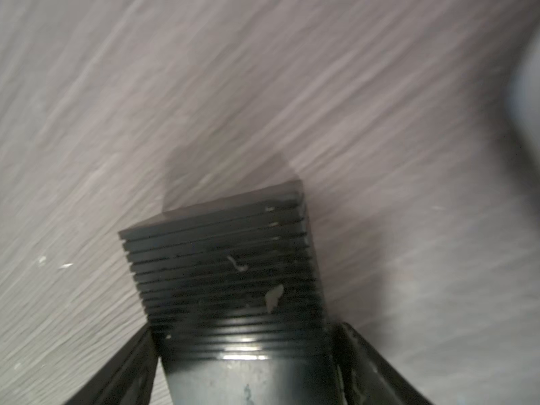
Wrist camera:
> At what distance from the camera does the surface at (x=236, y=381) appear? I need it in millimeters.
The surface at (x=236, y=381) sits about 80 mm away.
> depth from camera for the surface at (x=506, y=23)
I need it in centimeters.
About 7.5 cm from the camera.
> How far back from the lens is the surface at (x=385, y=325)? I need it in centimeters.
The surface at (x=385, y=325) sits about 9.6 cm away.
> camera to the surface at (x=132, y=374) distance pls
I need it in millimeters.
Approximately 70 mm.
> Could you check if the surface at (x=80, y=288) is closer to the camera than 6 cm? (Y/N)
N.
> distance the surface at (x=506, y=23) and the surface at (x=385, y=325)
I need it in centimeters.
Around 10.2 cm, point to point.
